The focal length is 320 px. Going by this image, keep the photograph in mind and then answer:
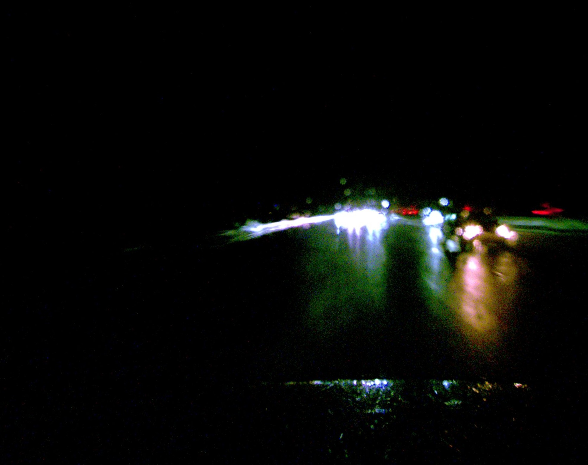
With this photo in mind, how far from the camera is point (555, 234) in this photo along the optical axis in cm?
1683

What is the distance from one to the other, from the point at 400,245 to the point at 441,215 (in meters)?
2.85

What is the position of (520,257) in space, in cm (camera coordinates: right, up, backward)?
(753, -84, -999)

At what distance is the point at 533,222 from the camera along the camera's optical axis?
1930 cm

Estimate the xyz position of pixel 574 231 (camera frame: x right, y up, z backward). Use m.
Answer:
(14.97, 0.00, -15.65)

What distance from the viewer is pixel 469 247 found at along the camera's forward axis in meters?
13.5

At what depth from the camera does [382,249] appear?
13859 millimetres

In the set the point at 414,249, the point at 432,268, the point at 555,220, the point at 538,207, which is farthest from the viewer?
the point at 538,207

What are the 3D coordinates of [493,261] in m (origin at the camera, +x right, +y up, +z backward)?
(6.20, -0.90, -9.44)

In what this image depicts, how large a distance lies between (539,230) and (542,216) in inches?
74.3

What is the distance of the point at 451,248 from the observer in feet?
42.4

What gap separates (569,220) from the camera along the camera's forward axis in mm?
16193

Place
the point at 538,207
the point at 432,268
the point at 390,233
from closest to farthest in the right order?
the point at 432,268 < the point at 390,233 < the point at 538,207

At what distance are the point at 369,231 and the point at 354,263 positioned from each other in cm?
1664

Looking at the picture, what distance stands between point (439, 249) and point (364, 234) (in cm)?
977

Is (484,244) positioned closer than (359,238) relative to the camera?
Yes

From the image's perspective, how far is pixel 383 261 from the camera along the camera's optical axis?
34.5 ft

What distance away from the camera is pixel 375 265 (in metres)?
9.74

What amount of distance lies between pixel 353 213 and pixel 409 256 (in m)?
53.6

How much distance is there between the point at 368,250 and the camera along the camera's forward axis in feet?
44.6

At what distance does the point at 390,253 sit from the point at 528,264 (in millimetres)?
4709

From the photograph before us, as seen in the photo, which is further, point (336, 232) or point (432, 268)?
point (336, 232)

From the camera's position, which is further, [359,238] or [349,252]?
[359,238]
